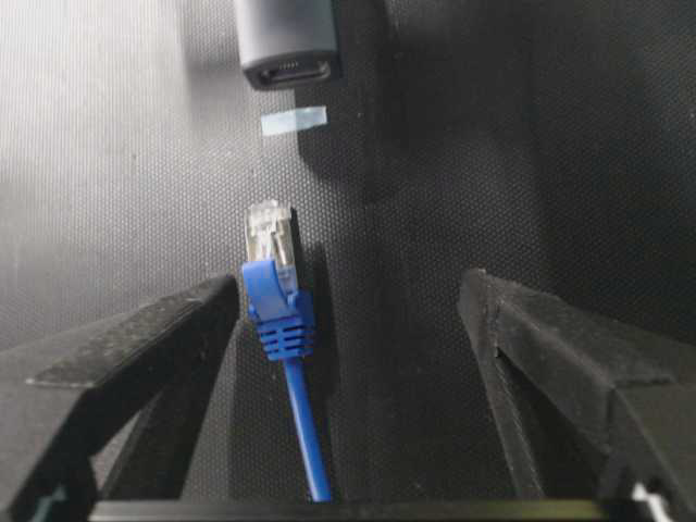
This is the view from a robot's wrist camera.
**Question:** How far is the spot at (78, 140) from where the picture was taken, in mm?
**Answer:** 162

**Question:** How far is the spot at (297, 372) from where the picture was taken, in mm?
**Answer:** 146

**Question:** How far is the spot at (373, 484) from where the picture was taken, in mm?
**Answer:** 149

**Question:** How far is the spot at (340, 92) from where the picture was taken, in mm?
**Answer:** 159

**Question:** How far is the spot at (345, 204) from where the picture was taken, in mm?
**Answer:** 156

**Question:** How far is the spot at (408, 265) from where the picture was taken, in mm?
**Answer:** 153

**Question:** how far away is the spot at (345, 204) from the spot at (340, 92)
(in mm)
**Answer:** 26

